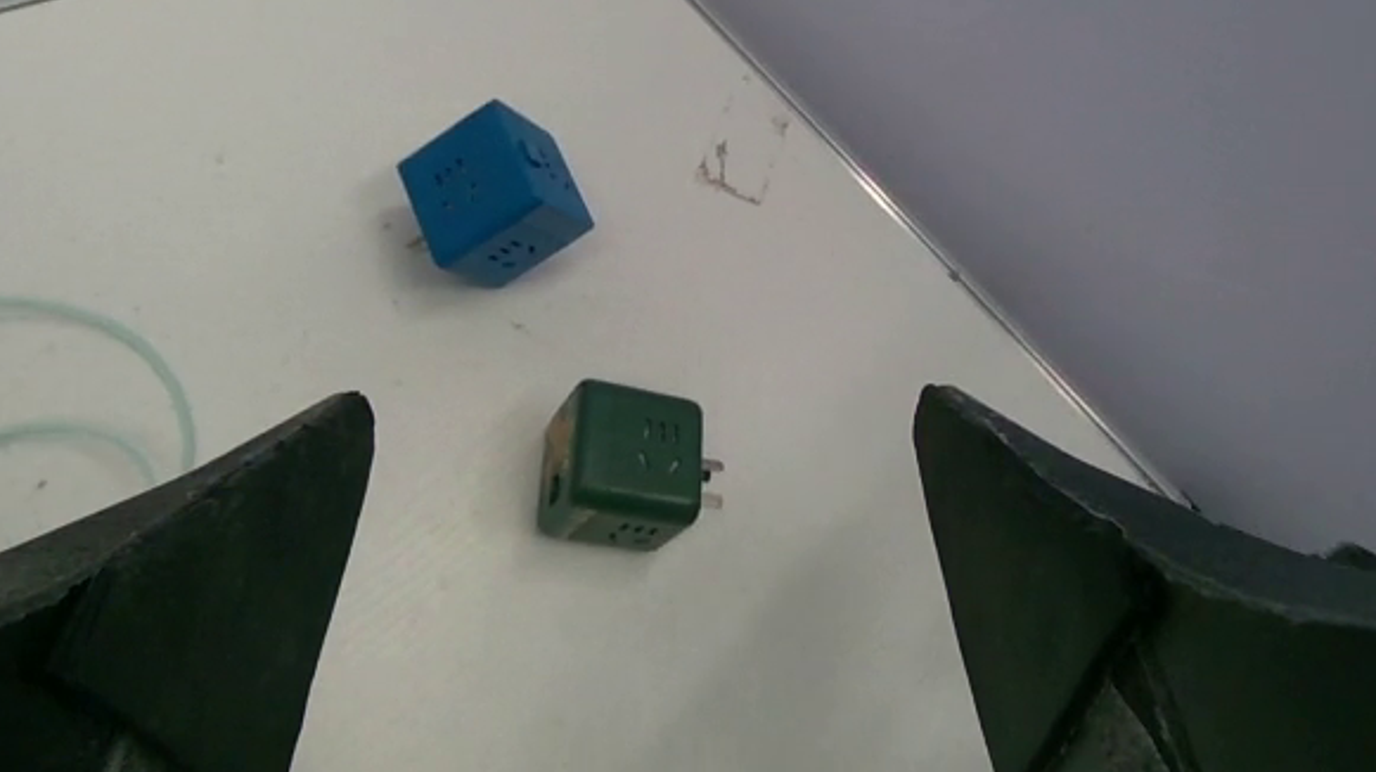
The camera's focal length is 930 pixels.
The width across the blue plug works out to 0.076 m.
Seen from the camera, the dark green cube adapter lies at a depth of 0.377 m.
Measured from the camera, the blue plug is 0.409 m away.
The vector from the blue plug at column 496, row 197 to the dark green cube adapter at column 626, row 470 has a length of 0.132 m.
